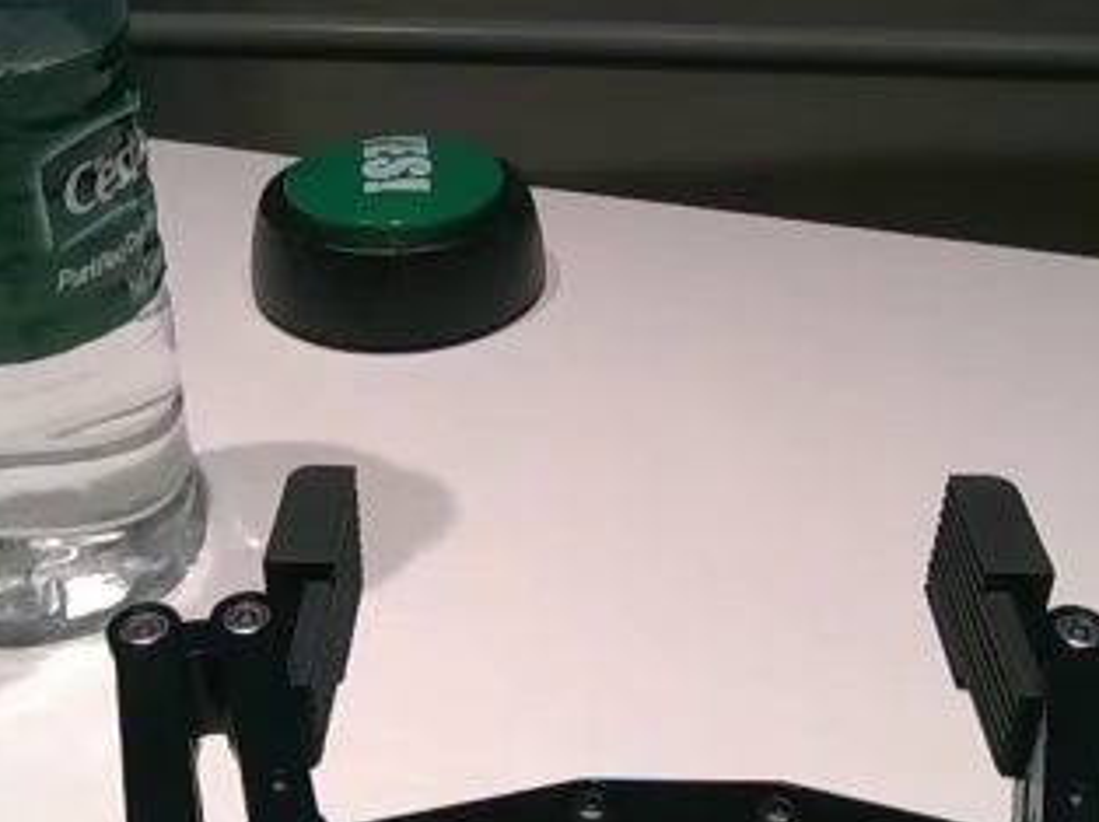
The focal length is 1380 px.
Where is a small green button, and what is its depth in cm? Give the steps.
Position in the image: (397, 187)
Opposite edges: (285, 190), (498, 190)
Apparent size = 498 − 285 = 213 px
Real size ≈ 6.0 cm
Distance from the camera = focal length × real size ÷ apparent size = 1380 × 6.0 ÷ 213 = 38.9 cm
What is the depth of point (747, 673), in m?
0.280
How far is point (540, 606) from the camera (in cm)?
29.6
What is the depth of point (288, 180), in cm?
39.4
